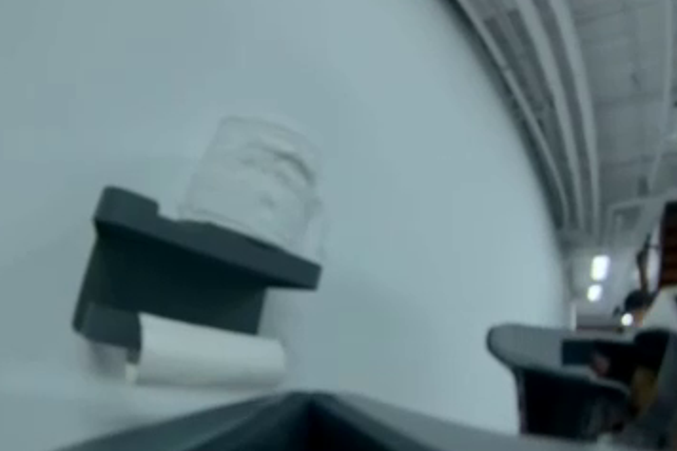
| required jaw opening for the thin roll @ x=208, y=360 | 3.7cm |
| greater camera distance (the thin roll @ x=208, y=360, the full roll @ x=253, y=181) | the full roll |
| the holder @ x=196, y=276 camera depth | 24.8cm |
